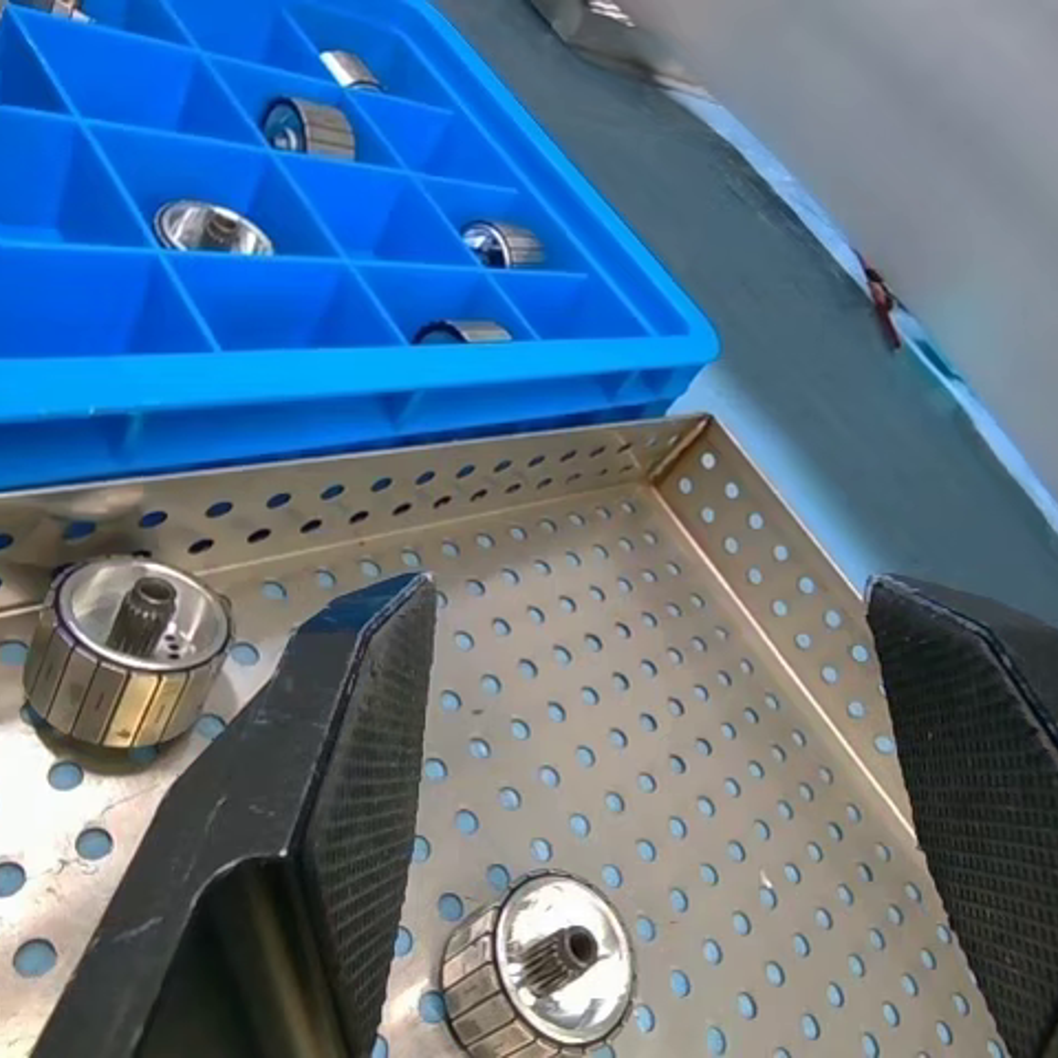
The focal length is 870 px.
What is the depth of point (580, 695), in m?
0.257
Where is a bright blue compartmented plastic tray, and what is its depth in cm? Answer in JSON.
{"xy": [65, 320], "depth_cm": 20.5}
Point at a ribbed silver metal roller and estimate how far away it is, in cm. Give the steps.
Location: (133, 638)
Edge pixels: (40, 617), (208, 689)
Size in pixels = √((208 − 40)² + (689 − 617)²) = 183 px
True size ≈ 3.3 cm
Distance = focal length × true size ÷ size in pixels = 870 × 3.3 ÷ 183 = 15.7 cm
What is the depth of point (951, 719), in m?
0.082
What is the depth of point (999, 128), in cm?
55.9
